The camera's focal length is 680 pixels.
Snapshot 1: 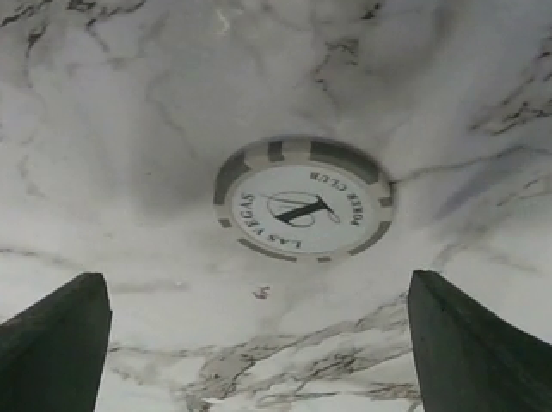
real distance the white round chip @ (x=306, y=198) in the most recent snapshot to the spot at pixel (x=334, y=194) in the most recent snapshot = 0.006 meters.
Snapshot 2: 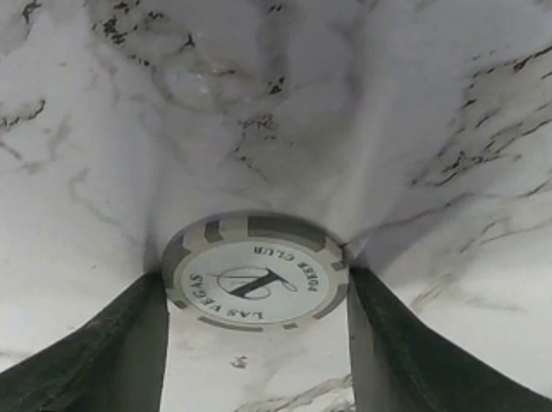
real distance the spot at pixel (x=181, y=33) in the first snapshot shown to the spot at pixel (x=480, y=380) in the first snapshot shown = 0.075 meters.
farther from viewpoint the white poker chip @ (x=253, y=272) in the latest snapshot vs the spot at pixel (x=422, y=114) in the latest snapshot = The white poker chip @ (x=253, y=272) in the latest snapshot.
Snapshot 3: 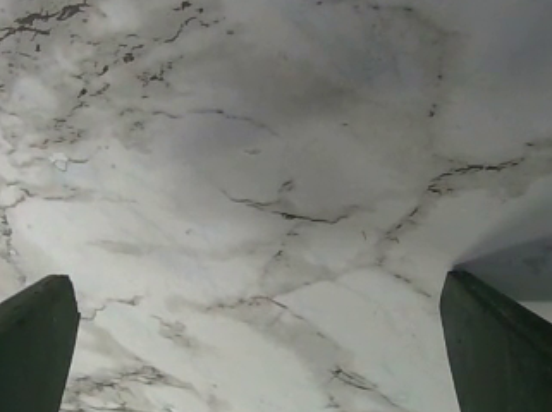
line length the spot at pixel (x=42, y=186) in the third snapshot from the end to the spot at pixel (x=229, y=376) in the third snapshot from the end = 0.105 meters.
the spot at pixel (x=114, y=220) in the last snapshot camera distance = 0.187 meters.
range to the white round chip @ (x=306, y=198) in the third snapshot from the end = 0.150 meters.
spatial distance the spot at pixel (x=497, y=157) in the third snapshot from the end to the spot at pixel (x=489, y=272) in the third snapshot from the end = 0.043 meters.
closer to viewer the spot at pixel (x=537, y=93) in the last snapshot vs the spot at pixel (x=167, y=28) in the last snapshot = The spot at pixel (x=537, y=93) in the last snapshot.
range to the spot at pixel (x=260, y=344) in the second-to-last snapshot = 0.172 meters.
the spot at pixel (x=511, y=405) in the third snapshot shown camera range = 0.104 meters.
